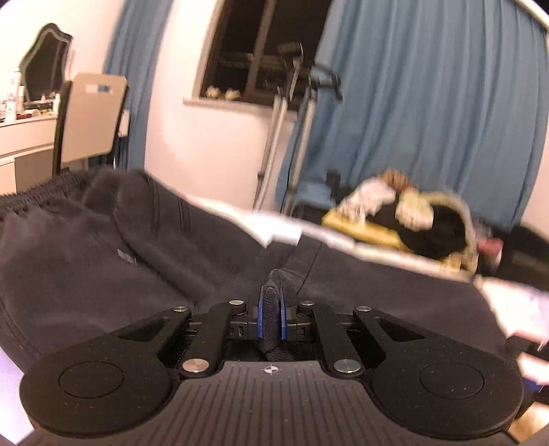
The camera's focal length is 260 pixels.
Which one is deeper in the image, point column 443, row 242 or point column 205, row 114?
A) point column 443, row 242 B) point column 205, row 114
B

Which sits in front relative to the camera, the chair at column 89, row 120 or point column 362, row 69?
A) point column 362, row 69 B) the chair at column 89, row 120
B

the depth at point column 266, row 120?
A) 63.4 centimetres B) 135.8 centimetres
B

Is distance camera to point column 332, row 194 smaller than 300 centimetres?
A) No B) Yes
B

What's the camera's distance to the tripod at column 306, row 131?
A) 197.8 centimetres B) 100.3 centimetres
B

